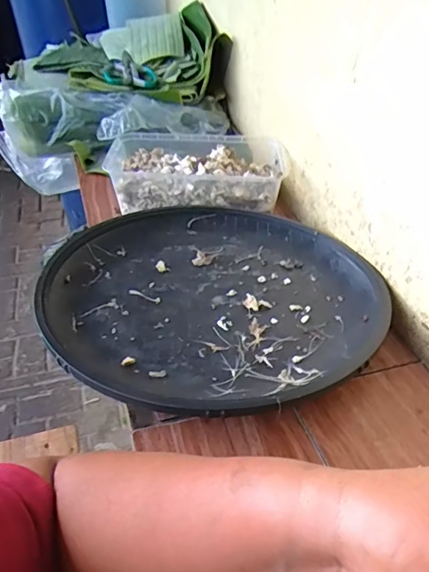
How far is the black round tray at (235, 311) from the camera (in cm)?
53.0
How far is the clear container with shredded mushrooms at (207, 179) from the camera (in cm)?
72.2
